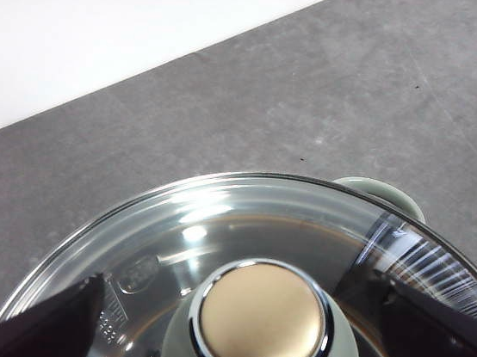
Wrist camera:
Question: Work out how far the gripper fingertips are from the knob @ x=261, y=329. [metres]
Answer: ~0.017 metres

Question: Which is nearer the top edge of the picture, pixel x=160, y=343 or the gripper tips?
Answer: the gripper tips

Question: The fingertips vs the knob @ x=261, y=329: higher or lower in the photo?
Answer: higher

